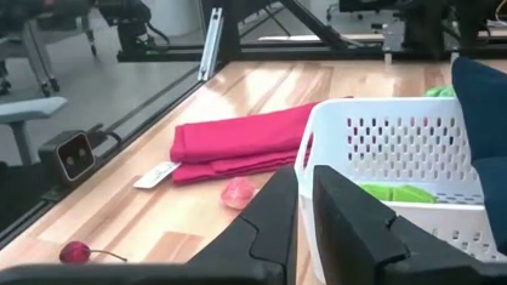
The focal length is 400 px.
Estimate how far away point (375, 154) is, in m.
0.360
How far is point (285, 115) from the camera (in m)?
0.506
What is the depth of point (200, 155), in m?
0.438
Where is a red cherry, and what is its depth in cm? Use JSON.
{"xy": [75, 254], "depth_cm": 31.6}
